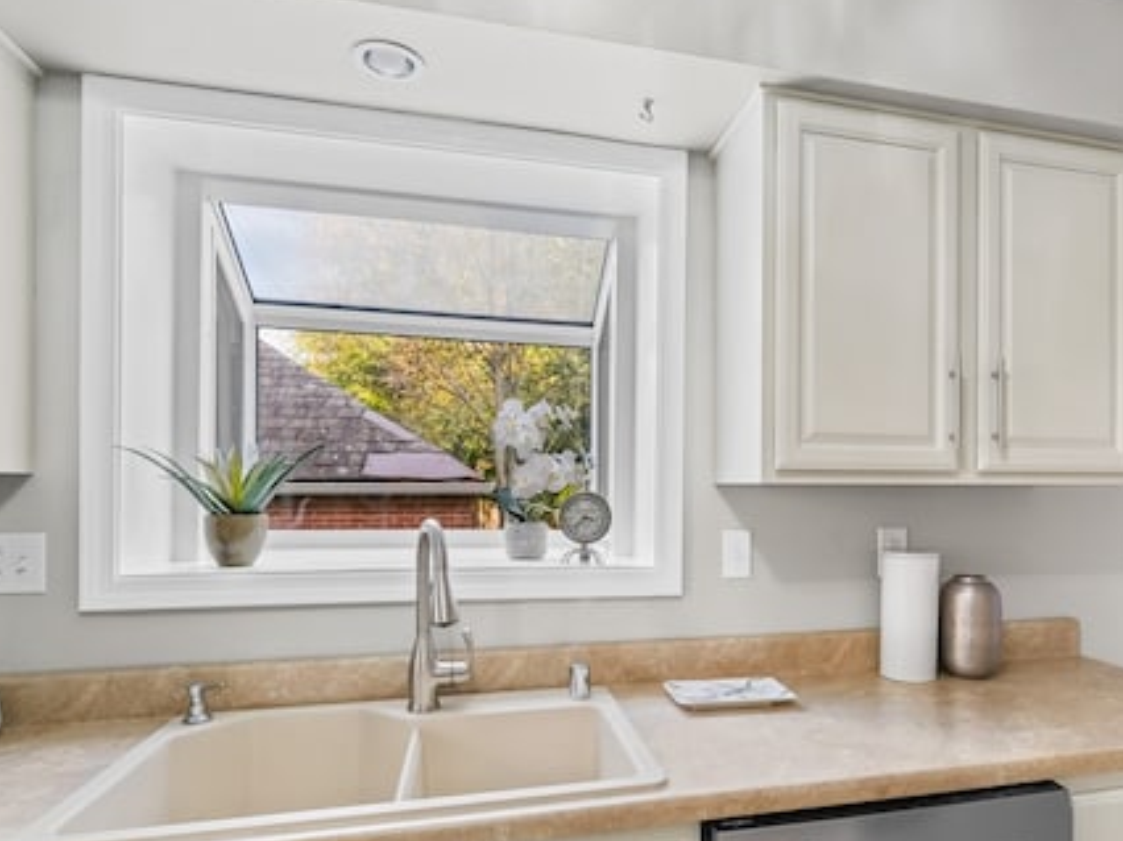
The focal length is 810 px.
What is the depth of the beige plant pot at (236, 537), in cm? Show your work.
Edge pixels: (204, 531), (268, 531)
Real size ≈ 12.7 cm
Size in the image = 268 − 204 = 64 px
Distance = focal length × real size / size in the image = 810 × 12.7 / 64 = 160.7 cm
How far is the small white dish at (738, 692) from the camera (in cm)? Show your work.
Edge pixels: (667, 696), (793, 690)
Real size ≈ 25.0 cm
Size in the image = √((793 − 667)² + (696 − 690)²) = 126 px
Distance = focal length × real size / size in the image = 810 × 25.0 / 126 = 160.7 cm
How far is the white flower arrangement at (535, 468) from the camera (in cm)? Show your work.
Edge pixels: (541, 399), (541, 522)
Real size ≈ 28.8 cm
Size in the image = 522 − 399 = 123 px
Distance = focal length × real size / size in the image = 810 × 28.8 / 123 = 189.7 cm
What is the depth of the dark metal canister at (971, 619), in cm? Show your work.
Edge pixels: (971, 573), (971, 679)
Real size ≈ 23.3 cm
Size in the image = 679 − 573 = 106 px
Distance = focal length × real size / size in the image = 810 × 23.3 / 106 = 178.0 cm
